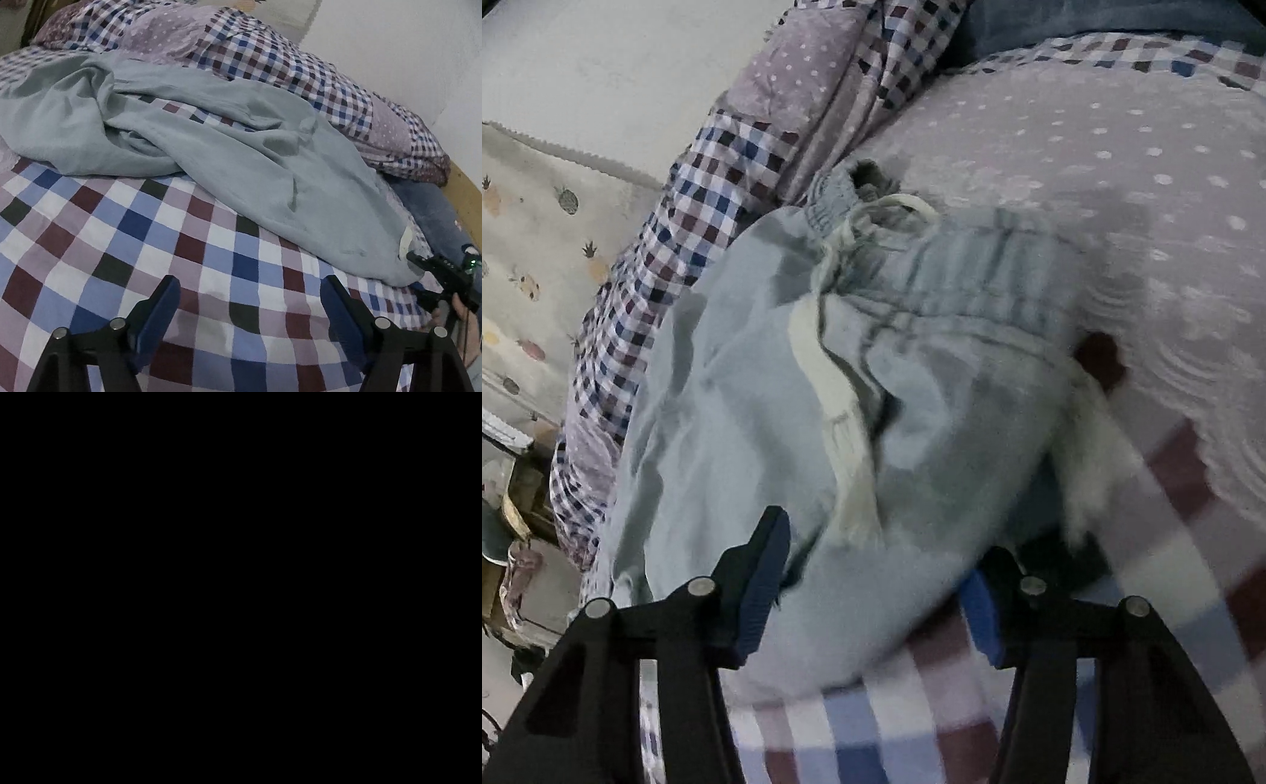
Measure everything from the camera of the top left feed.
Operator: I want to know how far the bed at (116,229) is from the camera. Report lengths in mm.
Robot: 155 mm
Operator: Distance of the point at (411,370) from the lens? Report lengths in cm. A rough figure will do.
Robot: 16 cm
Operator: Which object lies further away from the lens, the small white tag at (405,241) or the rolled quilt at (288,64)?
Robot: the rolled quilt
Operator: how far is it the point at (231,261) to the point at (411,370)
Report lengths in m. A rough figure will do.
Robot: 0.30 m
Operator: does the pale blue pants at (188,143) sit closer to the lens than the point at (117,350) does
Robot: nope
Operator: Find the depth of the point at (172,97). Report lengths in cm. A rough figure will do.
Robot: 38 cm
